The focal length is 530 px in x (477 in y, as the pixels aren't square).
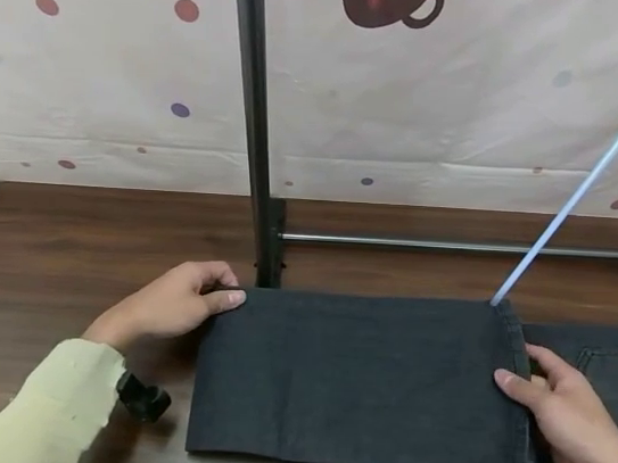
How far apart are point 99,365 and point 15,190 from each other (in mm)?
415

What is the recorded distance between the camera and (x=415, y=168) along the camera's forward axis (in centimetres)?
63.5

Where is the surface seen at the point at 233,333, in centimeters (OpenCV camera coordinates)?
(-7.4, 11.0, 51.3)

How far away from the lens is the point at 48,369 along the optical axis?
40.9 centimetres

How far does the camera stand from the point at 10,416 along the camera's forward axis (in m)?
0.388

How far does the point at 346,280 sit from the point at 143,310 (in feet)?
0.790

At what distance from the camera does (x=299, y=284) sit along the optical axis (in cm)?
60.8

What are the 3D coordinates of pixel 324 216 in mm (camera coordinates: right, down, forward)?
(19, -21, 676)

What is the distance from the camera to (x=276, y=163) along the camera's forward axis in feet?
2.111

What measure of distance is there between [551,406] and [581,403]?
0.027m

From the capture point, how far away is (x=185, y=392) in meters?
0.543

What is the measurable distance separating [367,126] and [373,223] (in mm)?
158

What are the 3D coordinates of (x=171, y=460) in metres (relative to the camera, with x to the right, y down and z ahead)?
(-0.126, 0.233, 0.486)

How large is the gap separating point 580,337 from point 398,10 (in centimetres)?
41.3

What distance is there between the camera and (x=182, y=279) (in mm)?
494

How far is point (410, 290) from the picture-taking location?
0.601m

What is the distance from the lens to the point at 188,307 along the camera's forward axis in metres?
0.484
